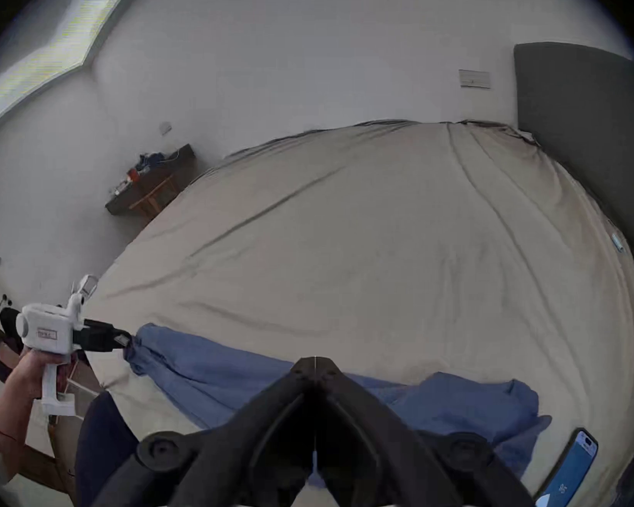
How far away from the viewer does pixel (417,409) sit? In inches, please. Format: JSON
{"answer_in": 6.9}
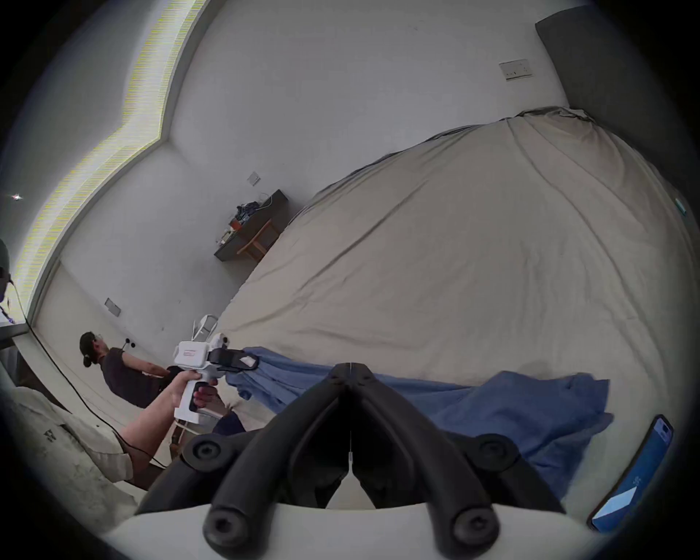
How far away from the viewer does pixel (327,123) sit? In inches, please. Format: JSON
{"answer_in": 43.9}
